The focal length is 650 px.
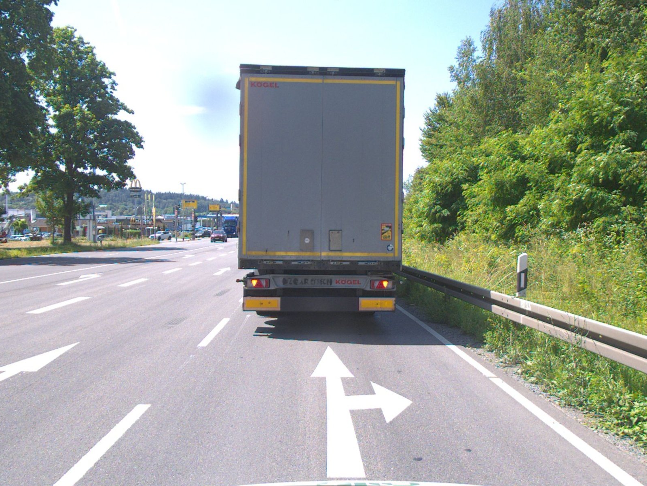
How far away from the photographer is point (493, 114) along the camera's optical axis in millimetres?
37715

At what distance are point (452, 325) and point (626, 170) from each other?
6099mm

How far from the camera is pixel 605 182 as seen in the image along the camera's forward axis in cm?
1702

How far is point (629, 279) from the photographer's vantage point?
11412mm

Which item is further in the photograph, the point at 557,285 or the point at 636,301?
the point at 557,285

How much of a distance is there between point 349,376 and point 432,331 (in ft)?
12.5

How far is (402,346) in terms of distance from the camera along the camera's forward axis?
9439mm

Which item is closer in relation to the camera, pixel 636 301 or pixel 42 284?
pixel 636 301

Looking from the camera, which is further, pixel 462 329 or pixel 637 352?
pixel 462 329

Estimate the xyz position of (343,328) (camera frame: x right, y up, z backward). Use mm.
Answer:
(335, -1332, -10721)

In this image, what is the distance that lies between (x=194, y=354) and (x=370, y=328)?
3277 mm

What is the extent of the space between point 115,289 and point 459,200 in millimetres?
18117

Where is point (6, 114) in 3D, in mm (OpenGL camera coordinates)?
(-16362, 6303, -33907)

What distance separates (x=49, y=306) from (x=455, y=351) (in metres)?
8.67

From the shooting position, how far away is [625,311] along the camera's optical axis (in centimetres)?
1115

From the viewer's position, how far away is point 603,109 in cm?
1618

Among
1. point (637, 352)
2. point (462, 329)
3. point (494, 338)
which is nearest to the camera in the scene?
point (637, 352)

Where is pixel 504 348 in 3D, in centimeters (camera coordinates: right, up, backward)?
(252, -139, -907)

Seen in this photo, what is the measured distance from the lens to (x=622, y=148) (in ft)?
51.5

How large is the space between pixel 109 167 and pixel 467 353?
53609 mm

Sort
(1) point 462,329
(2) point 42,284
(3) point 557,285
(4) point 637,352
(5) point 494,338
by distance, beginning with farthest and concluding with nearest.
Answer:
(2) point 42,284 > (3) point 557,285 > (1) point 462,329 > (5) point 494,338 > (4) point 637,352

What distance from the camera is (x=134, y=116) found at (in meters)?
56.9

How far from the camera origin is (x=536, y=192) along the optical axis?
21.3m
